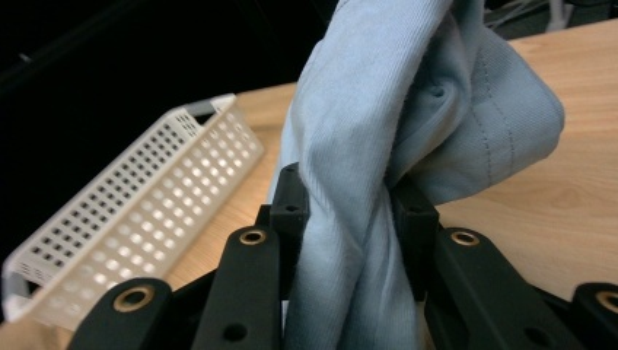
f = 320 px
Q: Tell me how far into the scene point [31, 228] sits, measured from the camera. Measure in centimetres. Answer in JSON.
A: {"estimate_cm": 100.2}
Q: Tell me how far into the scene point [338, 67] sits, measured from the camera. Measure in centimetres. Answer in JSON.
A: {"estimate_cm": 8.2}
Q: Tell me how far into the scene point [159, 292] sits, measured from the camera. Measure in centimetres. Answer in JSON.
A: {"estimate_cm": 5.8}
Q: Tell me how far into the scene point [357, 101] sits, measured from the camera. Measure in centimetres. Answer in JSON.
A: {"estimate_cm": 7.4}
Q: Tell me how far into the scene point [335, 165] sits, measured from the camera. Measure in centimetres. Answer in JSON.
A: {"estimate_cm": 7.5}
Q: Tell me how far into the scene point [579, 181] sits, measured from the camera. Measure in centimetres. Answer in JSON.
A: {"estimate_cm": 17.9}
